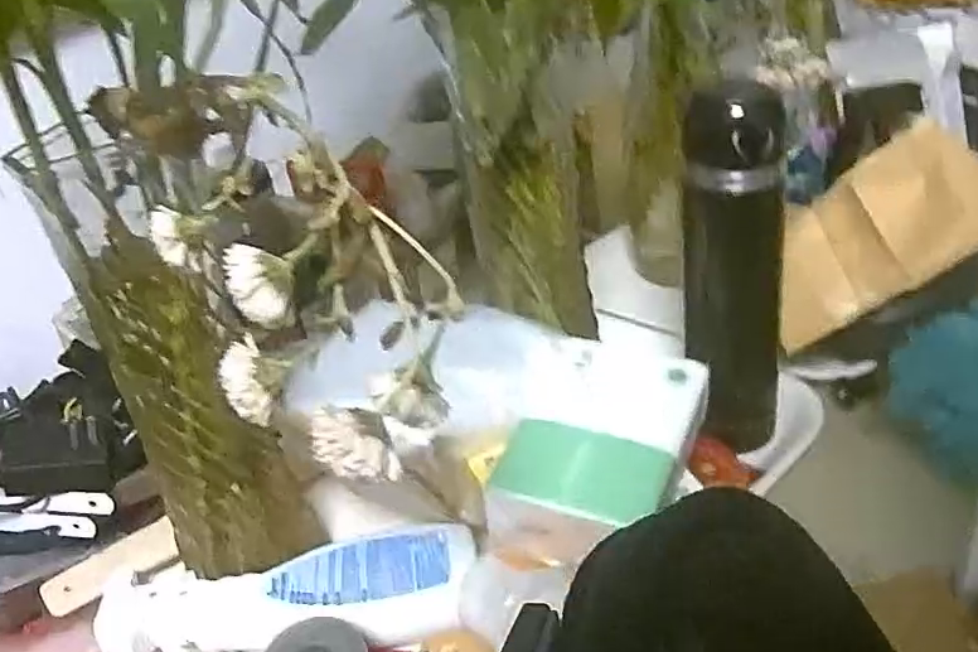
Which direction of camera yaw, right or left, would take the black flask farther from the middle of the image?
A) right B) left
B
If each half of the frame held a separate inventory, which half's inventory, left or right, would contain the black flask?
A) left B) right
B
